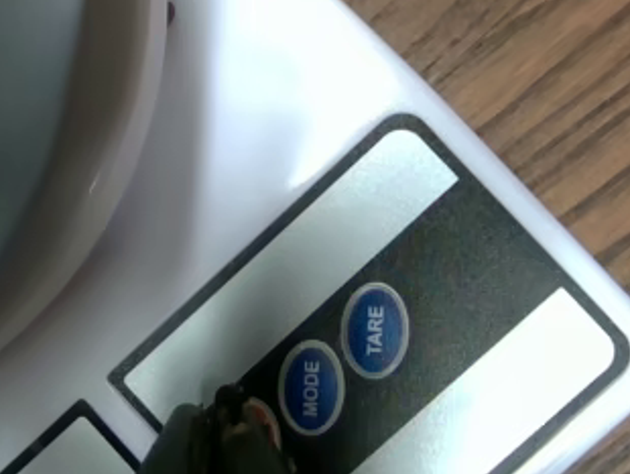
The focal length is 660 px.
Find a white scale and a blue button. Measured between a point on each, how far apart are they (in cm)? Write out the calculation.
White scale: at (316, 175), depth ~ 11.0 cm
Blue button: at (374, 320), depth ~ 10.9 cm
Difference across the image ~ 2.6 cm
Depth difference = 11.0 - 10.9 = 0.1 cm
Straight-line distance = sqrt(difference across the image**2 + depth difference**2) = sqrt(2.6**2 + 0.1**2) = 2.6 cm
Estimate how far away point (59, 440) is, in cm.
11.3
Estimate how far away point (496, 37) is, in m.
0.128
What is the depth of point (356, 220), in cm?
10.9
